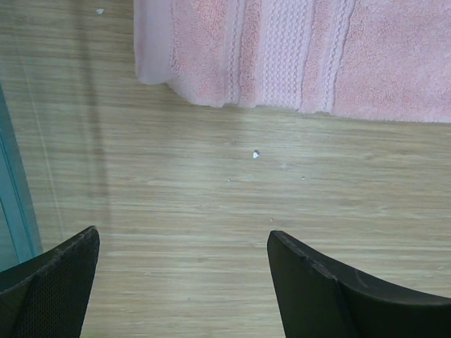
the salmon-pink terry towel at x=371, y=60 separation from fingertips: 17.0 centimetres
